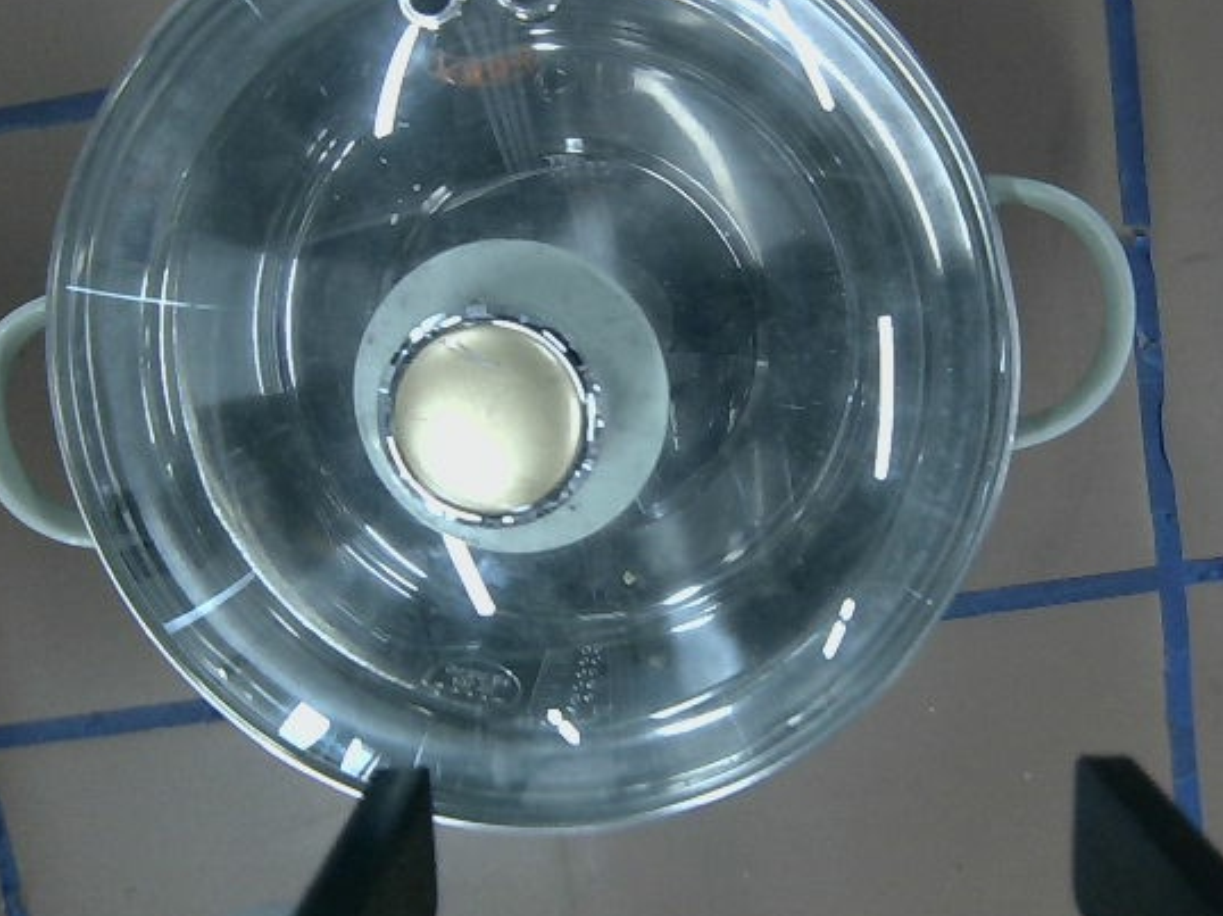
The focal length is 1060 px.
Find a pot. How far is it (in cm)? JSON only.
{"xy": [523, 314], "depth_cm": 21.7}
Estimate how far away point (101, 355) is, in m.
0.277
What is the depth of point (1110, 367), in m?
0.290
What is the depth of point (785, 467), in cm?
32.3
